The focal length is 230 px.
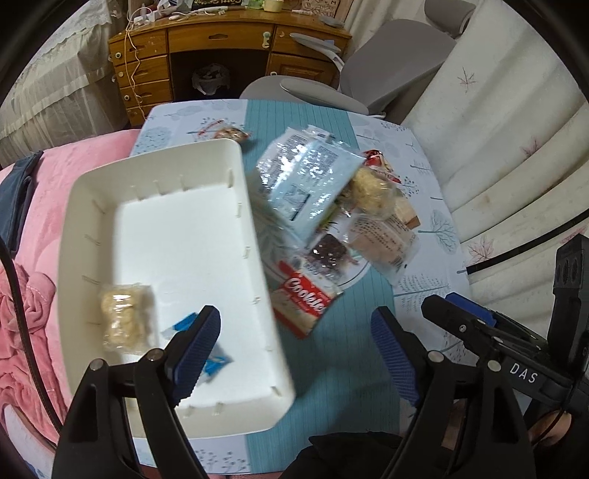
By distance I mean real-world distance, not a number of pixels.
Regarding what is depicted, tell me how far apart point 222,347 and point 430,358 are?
9.35 inches

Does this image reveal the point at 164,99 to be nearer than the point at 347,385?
No

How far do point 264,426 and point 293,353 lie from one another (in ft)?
0.37

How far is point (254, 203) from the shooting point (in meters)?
0.32

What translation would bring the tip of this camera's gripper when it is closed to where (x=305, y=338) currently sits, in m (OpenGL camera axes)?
(0.016, -0.077, -0.141)

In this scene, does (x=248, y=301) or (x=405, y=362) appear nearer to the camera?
(x=405, y=362)

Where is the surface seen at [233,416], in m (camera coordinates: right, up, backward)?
(-0.061, -0.172, -0.182)

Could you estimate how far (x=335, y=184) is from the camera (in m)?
0.29

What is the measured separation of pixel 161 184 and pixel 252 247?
183 millimetres

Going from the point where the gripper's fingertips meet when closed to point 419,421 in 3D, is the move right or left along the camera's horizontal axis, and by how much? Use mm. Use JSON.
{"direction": "right", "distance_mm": 36}

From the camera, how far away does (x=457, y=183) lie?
1.288ft

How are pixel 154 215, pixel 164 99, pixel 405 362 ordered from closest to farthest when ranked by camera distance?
pixel 405 362
pixel 154 215
pixel 164 99

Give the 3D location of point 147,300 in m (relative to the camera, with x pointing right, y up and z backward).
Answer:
(-0.188, -0.064, -0.242)

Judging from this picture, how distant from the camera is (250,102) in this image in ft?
1.32

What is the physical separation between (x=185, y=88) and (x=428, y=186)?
1382 mm

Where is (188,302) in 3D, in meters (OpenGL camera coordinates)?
(-0.130, -0.065, -0.254)

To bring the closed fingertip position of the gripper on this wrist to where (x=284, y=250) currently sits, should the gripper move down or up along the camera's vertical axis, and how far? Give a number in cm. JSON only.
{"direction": "up", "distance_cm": 3.4}

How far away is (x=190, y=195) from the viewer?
301mm

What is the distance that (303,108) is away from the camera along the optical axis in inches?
16.75

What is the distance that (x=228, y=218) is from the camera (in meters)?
0.30

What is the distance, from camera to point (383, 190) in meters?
0.27

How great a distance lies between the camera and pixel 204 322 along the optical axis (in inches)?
3.77

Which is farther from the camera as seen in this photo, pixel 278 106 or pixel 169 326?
pixel 278 106

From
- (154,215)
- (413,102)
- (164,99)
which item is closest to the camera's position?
(154,215)

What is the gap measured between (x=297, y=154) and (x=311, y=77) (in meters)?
0.96

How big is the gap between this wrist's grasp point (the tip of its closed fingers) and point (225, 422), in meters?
0.15

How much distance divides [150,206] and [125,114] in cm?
132.5
